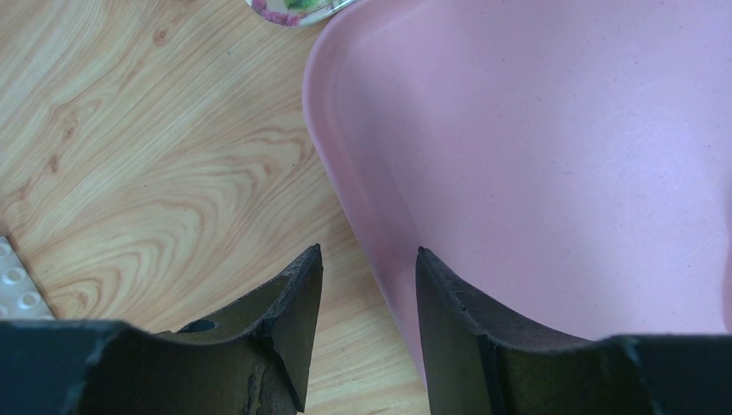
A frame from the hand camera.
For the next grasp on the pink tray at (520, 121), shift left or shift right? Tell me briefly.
With the gripper as reference, the pink tray at (520, 121) sits to the right.
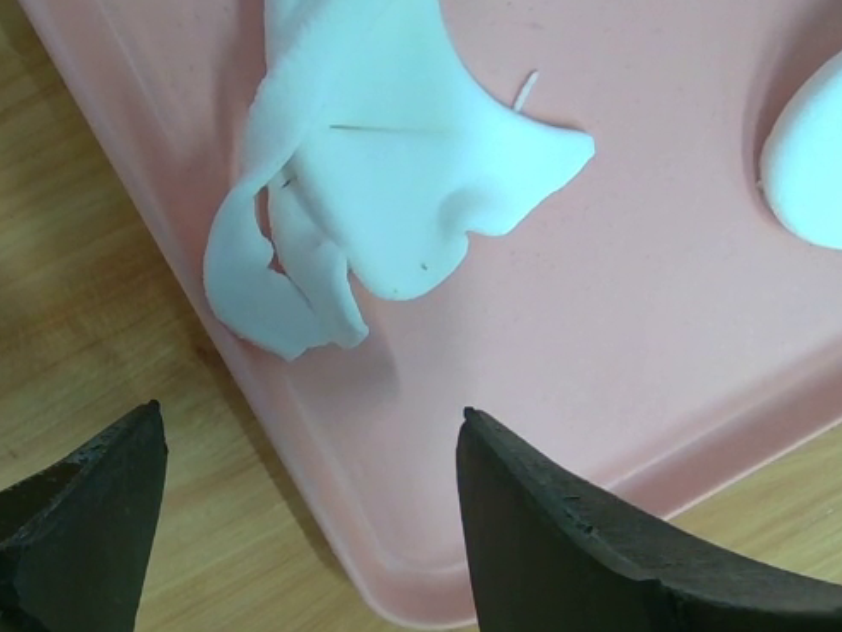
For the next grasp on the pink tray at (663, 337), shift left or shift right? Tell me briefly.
With the gripper as reference, the pink tray at (663, 337) sits to the right.
